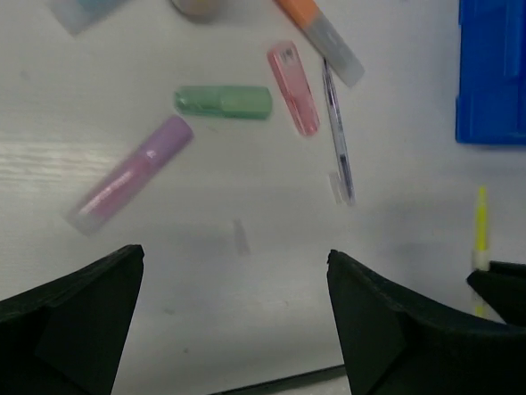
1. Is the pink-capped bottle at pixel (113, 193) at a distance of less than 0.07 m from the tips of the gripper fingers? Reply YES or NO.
NO
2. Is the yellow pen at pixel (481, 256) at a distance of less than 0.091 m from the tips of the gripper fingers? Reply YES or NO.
NO
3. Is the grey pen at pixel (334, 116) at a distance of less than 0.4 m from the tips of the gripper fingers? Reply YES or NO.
YES
